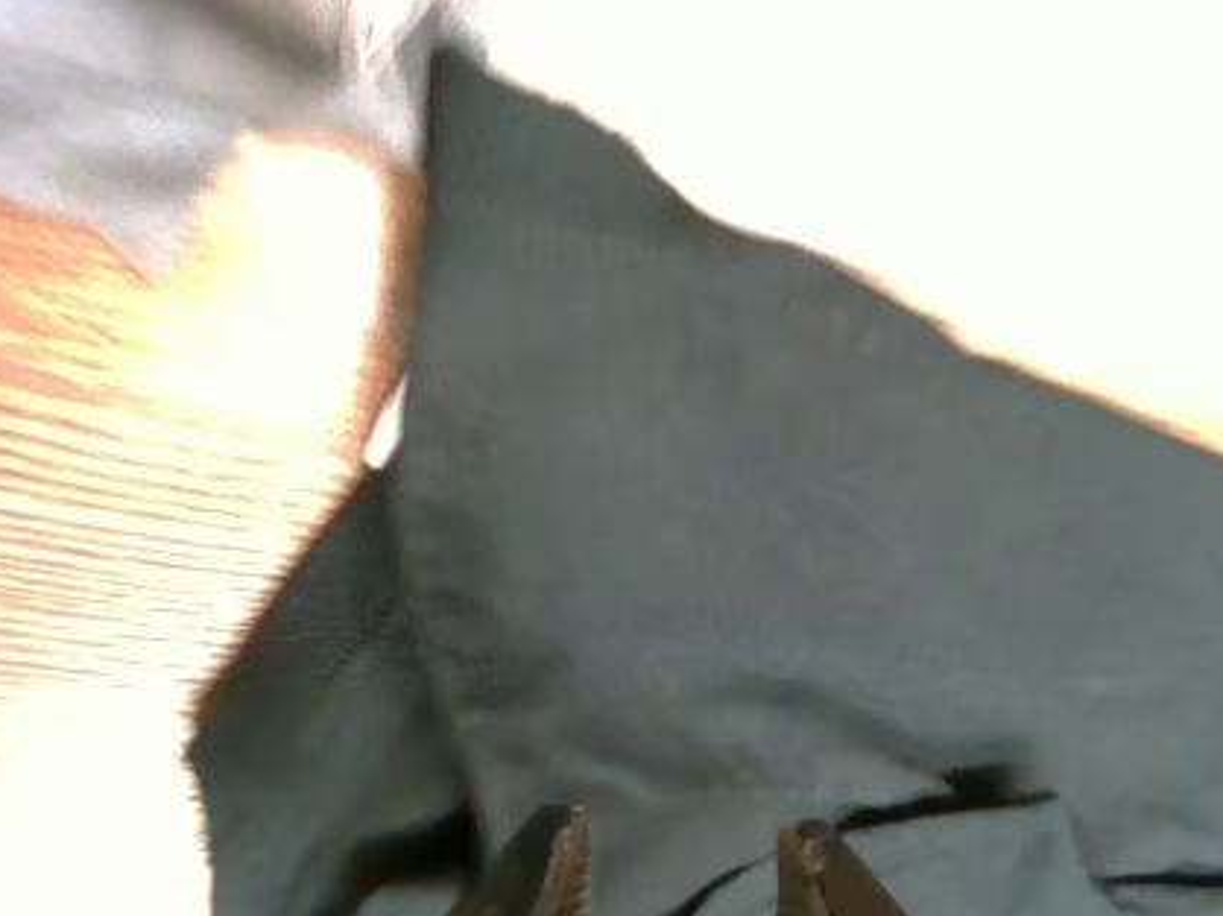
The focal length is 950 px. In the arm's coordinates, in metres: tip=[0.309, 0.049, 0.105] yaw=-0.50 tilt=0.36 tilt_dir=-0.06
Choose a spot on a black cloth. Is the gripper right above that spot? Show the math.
Black cloth: pixel (785, 572)
Where the gripper would land: (507, 518)
Offset right in the image ≈ 0.065 m
Offset up in the image ≈ -0.019 m
Image right, in the arm's axes = (cos(yaw), sin(yaw)) = (cos(-0.50), sin(-0.50)) = (0.878, -0.479)
Image up, in the arm's axes = (-sin(yaw), cos(yaw)) = (0.479, 0.878)
Move = offset right * image right + offset up * image up = 0.065 * (0.878, -0.479) + (-0.019) * (0.479, 0.878) = (0.048, -0.048) m
Goal = tip + move = (0.309, 0.049) + (0.048, -0.048) = (0.357, 0.001) m
Distance to move = sqrt(0.048^2 + (-0.048)^2) = 0.068 m
Lined up (within 0.02 m)? 0.068 >= 0.02, so no
